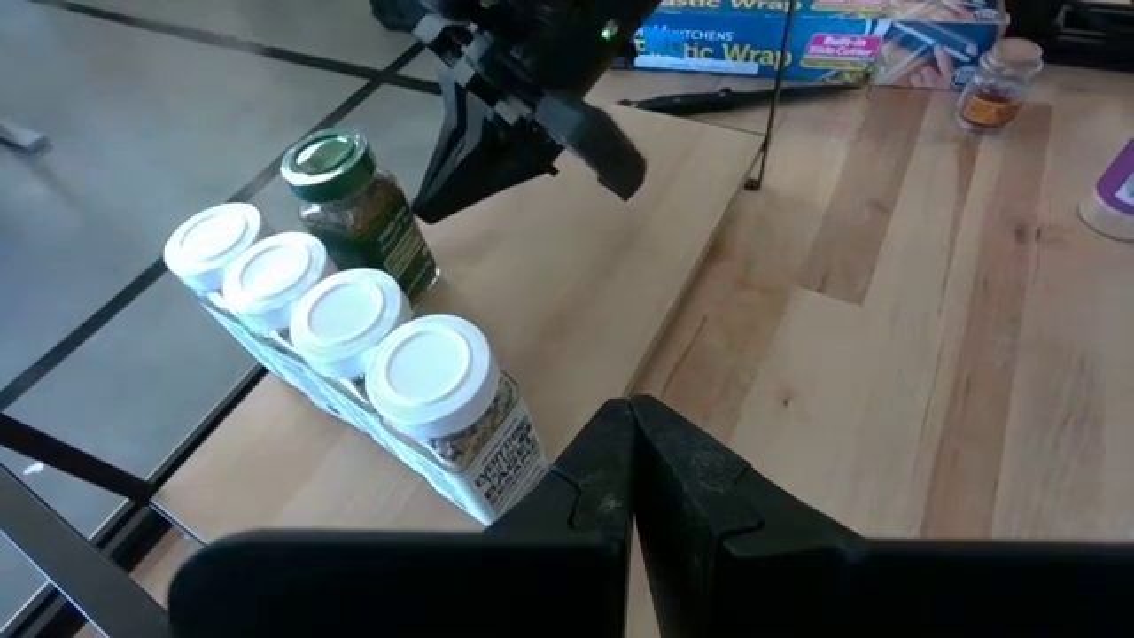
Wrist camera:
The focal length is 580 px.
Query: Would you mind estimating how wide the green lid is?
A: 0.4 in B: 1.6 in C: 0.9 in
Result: B
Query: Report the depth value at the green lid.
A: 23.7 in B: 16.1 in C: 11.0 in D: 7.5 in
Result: C
